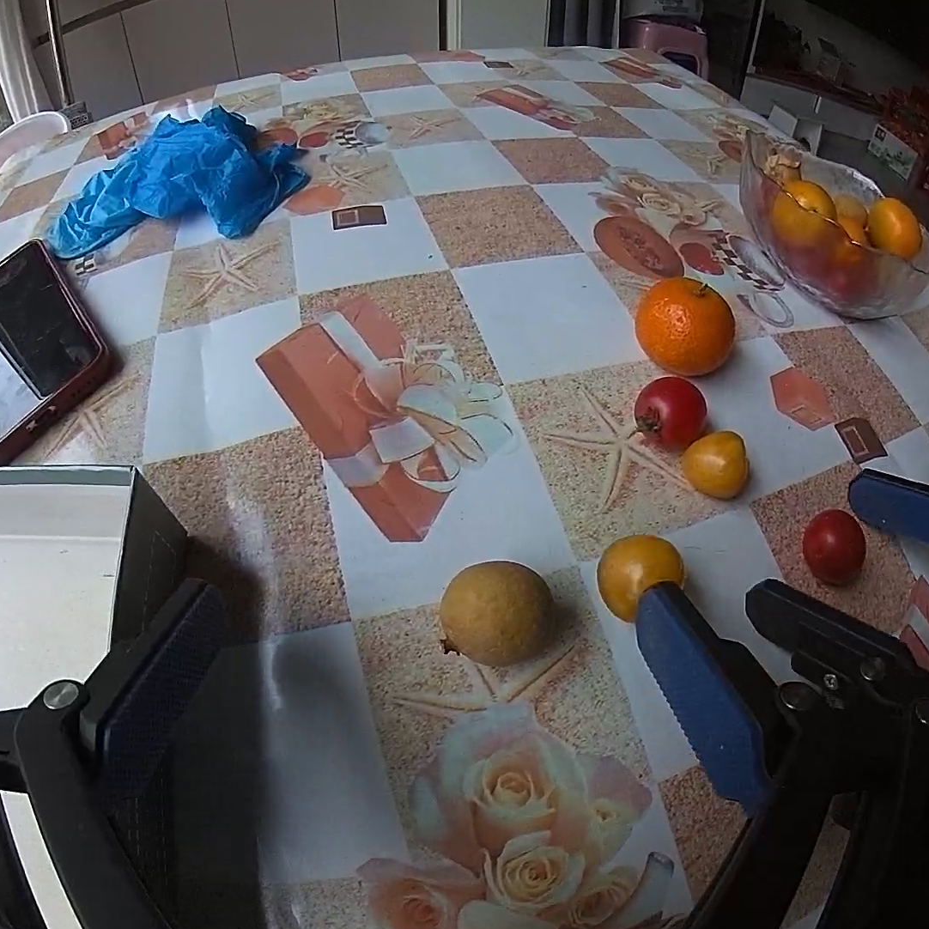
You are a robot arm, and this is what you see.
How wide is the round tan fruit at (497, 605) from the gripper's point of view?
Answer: 2.6 cm
